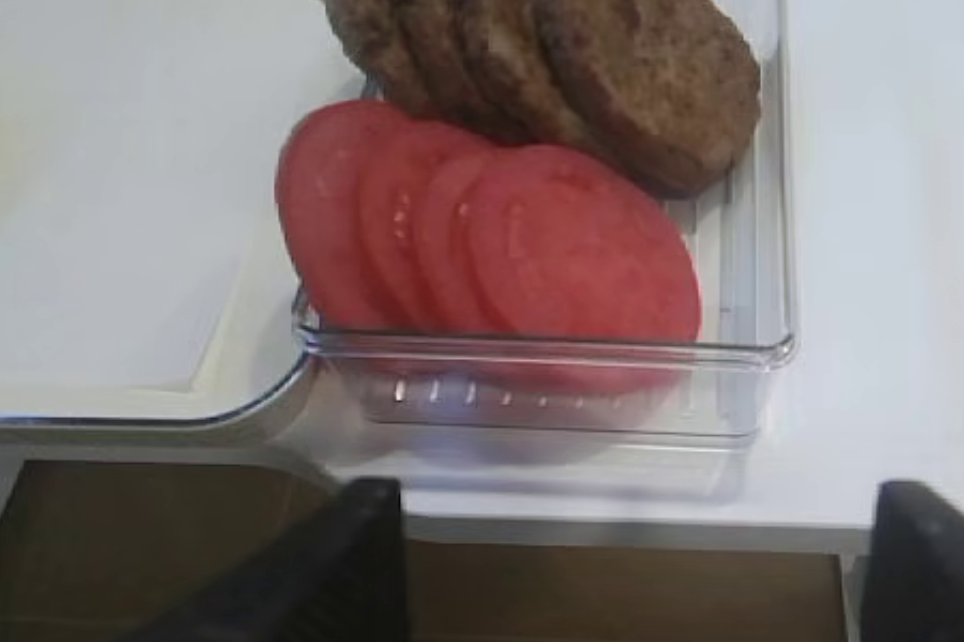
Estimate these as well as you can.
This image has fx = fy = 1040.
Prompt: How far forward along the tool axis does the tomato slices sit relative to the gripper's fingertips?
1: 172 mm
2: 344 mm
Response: 1

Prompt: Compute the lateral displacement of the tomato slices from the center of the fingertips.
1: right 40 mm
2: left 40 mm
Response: 2

